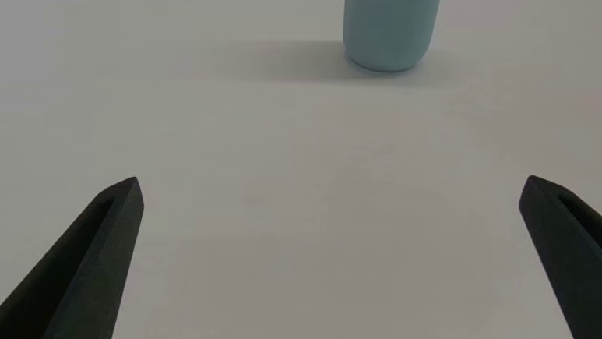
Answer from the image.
Prompt: the depth at the spot at pixel (332, 81)?
(1) 232 mm
(2) 397 mm
(3) 79 mm
(4) 136 mm
Response: 2

Prompt: the depth at the spot at pixel (283, 20)?
(1) 343 mm
(2) 484 mm
(3) 244 mm
Response: 2

Prompt: the depth at the spot at pixel (209, 213)?
(1) 461 mm
(2) 172 mm
(3) 281 mm
(4) 105 mm
Response: 3

Prompt: the depth at the spot at pixel (333, 104)?
(1) 707 mm
(2) 194 mm
(3) 371 mm
(4) 1349 mm
Response: 3

Prompt: the depth at the spot at pixel (559, 38)?
(1) 241 mm
(2) 463 mm
Response: 2

